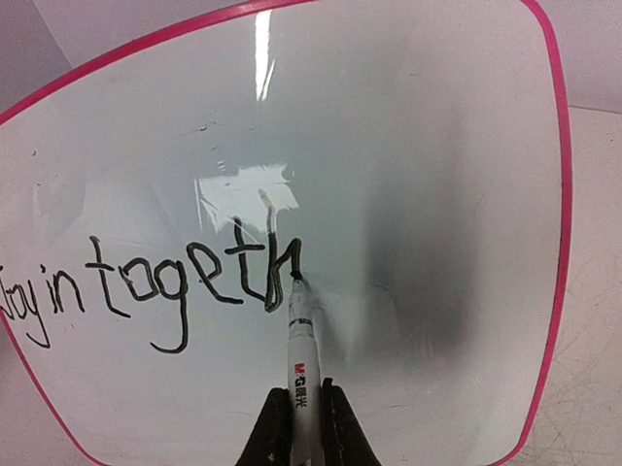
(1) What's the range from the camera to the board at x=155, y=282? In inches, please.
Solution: I'd estimate 5.8 in.
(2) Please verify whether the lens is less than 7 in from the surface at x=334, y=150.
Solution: yes
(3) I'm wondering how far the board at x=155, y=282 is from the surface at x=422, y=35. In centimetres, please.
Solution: approx 15.7 cm
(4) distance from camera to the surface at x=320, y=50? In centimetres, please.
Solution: It's about 11.1 cm away.
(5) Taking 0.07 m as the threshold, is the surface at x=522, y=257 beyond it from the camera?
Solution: yes
